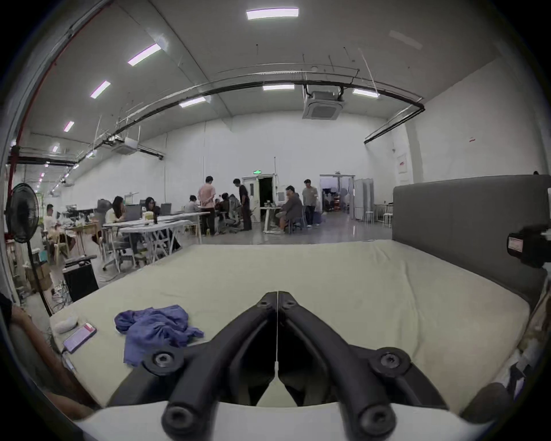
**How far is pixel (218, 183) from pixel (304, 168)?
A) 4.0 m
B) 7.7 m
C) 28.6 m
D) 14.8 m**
A)

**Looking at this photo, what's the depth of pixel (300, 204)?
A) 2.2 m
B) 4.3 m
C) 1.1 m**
B)

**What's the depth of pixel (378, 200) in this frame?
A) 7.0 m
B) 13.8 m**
A)

